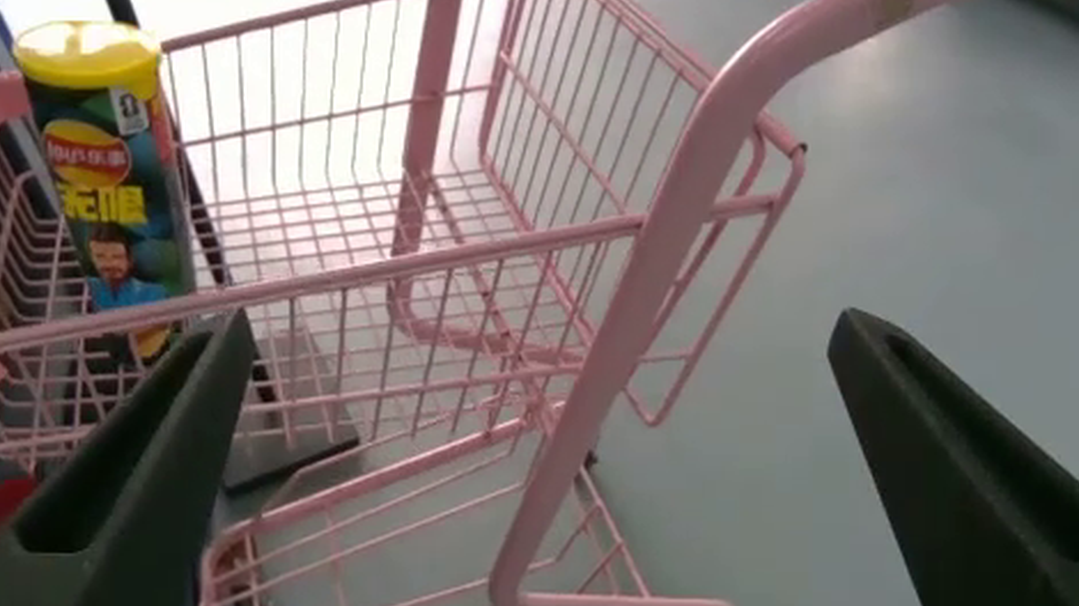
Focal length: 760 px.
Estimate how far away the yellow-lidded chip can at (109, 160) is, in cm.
39.8
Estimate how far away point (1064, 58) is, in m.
2.081
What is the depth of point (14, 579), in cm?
7.2
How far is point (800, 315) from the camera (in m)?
1.414
